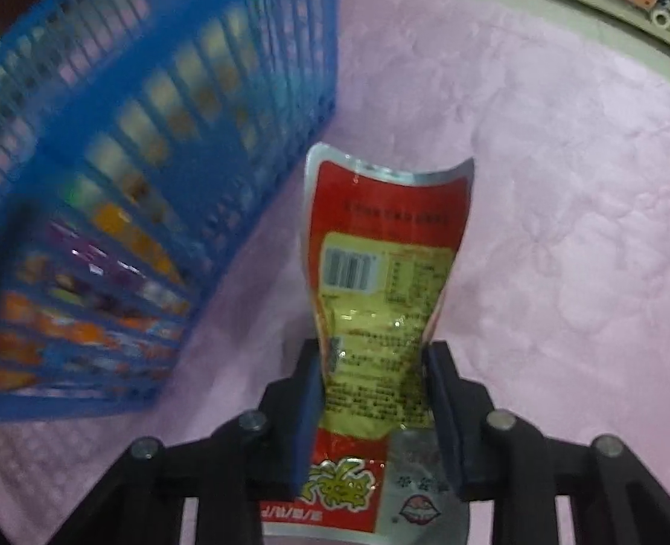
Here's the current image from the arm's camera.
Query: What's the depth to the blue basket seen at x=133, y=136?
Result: 7.7 cm.
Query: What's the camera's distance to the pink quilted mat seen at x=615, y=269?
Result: 14.6 cm.
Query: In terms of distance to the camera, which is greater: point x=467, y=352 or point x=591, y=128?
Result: Point x=591, y=128.
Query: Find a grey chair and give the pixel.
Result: No grey chair visible.
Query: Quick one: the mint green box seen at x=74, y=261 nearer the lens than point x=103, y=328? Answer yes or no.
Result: Not in view.
